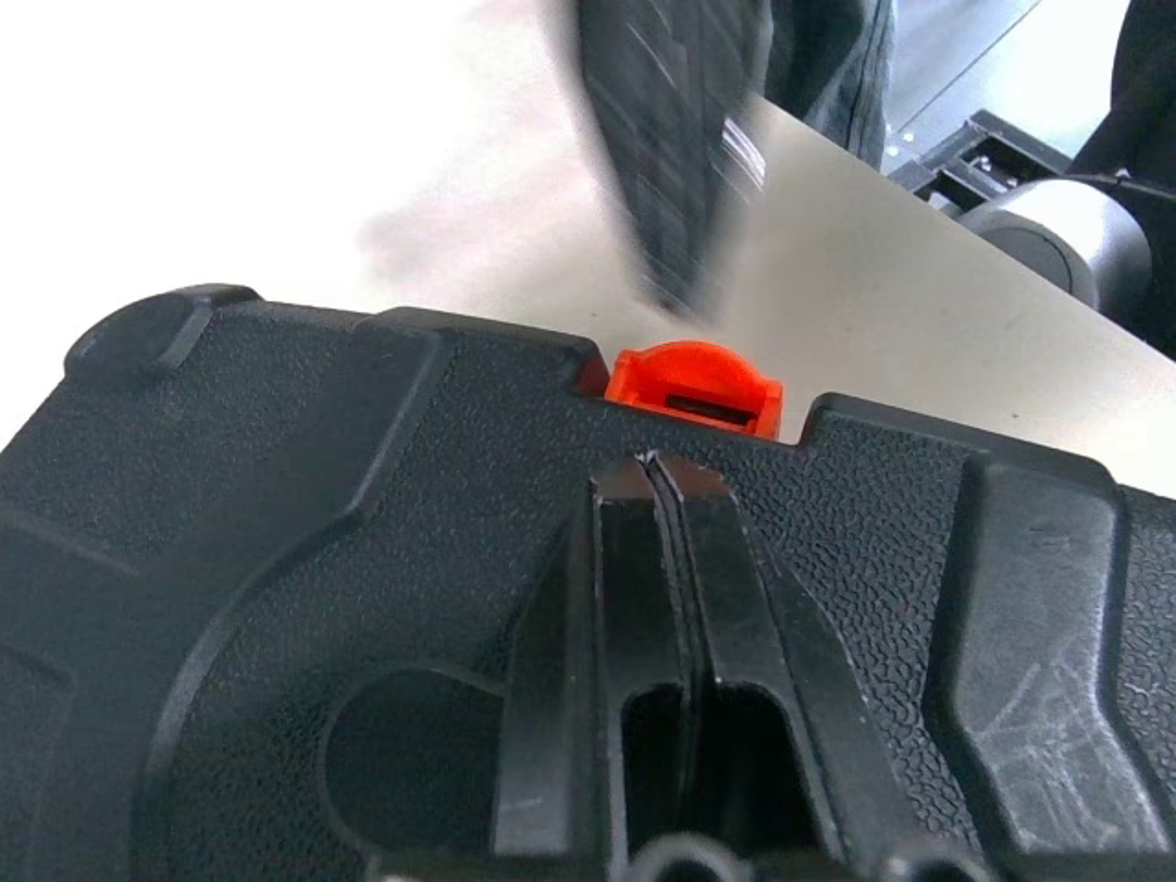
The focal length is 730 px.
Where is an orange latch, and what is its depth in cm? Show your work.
Pixel: (695, 381)
Opposite edges: (618, 362), (781, 401)
Size in the image = √((781 − 618)² + (401 − 362)²) = 168 px
Physical size ≈ 2.9 cm
Distance from the camera = focal length × physical size / size in the image = 730 × 2.9 / 168 = 12.6 cm
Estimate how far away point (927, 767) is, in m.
0.082
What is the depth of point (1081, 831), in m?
0.077
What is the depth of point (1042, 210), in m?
0.289
